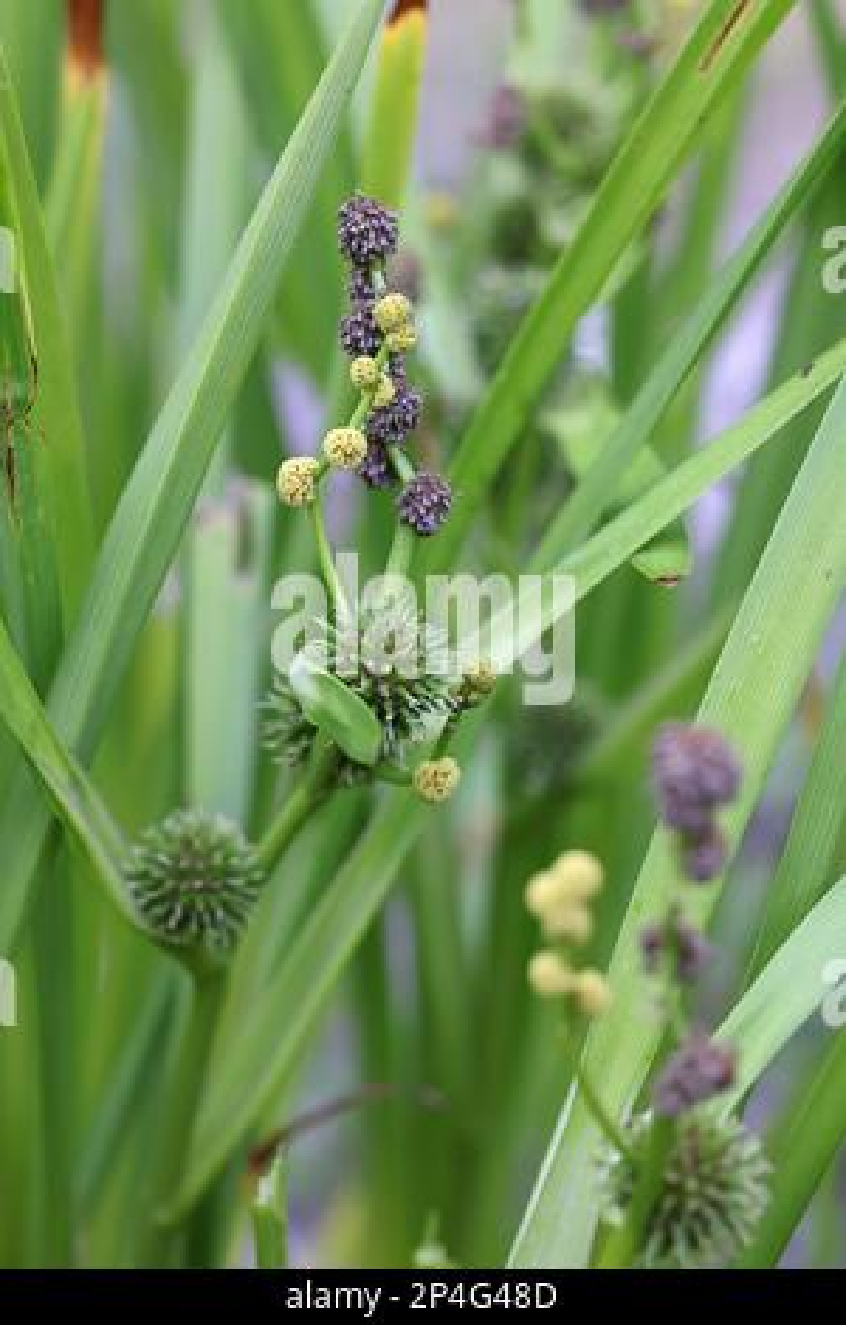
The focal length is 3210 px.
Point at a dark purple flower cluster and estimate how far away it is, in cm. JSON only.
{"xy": [368, 339], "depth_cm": 38.7}
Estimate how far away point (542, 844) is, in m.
0.596
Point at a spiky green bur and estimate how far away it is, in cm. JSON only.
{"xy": [376, 678], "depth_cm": 39.7}
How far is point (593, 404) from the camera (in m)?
0.545
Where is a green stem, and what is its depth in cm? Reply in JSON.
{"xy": [184, 1112], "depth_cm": 46.9}
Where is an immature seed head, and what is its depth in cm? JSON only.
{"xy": [695, 1191], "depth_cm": 36.8}
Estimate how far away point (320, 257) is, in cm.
54.3
